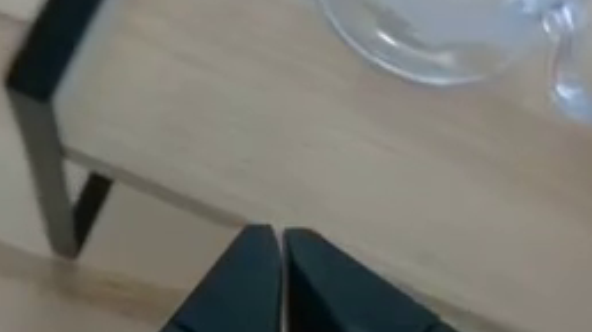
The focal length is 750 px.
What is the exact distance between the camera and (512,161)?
20.1cm

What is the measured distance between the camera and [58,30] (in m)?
0.147

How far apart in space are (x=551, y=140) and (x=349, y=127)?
0.056 meters

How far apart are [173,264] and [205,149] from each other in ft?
0.483

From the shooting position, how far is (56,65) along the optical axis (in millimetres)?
145

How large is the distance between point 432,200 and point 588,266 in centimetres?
4.3

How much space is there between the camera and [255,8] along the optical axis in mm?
197

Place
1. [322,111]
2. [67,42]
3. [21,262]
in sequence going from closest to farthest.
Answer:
[67,42] → [322,111] → [21,262]

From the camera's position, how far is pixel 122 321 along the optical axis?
12.05 inches

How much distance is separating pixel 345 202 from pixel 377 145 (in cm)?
1.8

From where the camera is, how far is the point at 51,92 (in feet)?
0.472

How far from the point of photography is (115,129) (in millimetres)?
178

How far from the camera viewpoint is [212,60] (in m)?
0.189

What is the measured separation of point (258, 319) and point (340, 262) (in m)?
0.020

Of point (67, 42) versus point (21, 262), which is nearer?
point (67, 42)

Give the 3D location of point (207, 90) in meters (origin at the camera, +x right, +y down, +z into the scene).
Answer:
(-0.023, -0.019, 0.187)

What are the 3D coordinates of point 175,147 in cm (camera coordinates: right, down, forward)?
(-3.0, -0.5, 18.0)

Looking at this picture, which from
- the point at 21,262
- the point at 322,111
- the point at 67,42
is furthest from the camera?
the point at 21,262

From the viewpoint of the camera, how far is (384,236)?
0.187m

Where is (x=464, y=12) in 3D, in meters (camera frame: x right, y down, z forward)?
(0.046, -0.043, 0.212)

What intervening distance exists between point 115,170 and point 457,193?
0.086 m

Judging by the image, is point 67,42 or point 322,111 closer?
point 67,42
